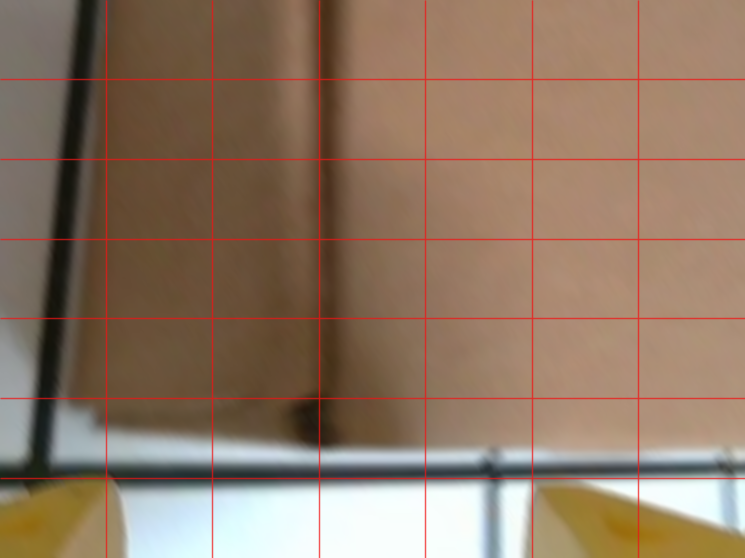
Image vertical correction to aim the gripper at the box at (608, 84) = up
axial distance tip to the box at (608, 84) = 6.7 centimetres
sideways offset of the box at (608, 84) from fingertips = right 4.6 centimetres
